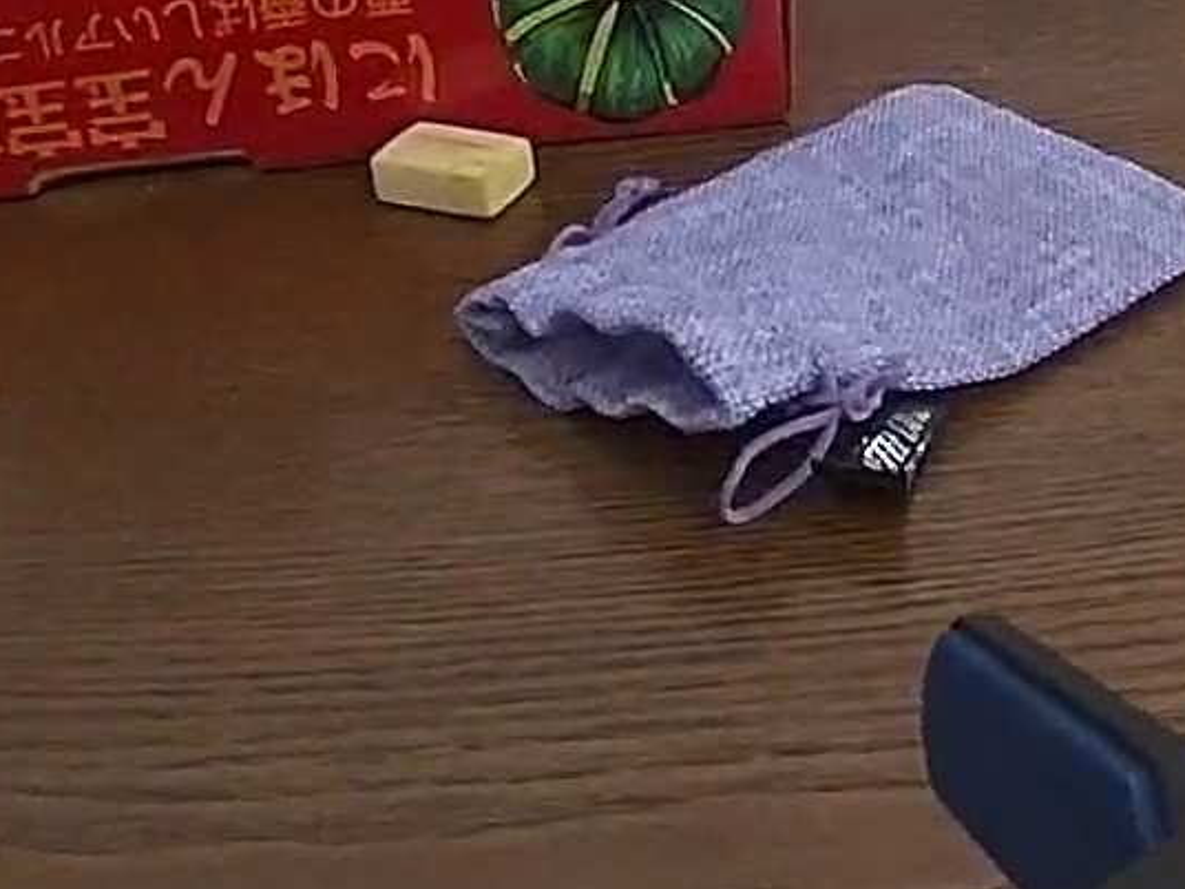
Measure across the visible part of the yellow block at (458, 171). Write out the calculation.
Real size ≈ 3.7 cm
Endpoints: (373, 158), (532, 183)
Size in the image = √((532 − 373)² + (183 − 158)²) = 161 px
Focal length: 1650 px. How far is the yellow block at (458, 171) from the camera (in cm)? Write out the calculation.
Depth = focal length × real size ÷ size in the image = 1650 × 3.7 ÷ 161 = 37.9 cm
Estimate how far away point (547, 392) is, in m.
0.300
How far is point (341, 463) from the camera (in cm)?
29.7
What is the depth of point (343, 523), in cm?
28.1
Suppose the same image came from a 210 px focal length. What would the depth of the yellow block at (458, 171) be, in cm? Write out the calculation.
Depth = focal length × real size ÷ size in the image = 210 × 3.7 ÷ 161 = 4.8 cm
